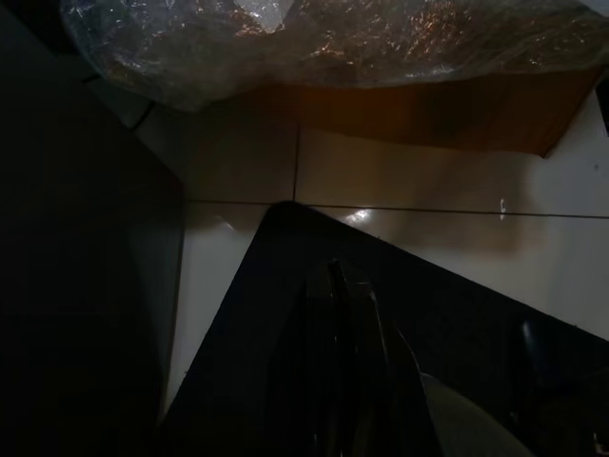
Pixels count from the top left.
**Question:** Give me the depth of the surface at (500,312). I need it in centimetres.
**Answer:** 59.7 cm

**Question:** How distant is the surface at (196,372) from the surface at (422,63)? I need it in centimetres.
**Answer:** 53.6 cm

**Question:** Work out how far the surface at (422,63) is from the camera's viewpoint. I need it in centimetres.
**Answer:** 33.6 cm

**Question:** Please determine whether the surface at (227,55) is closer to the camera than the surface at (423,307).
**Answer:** yes

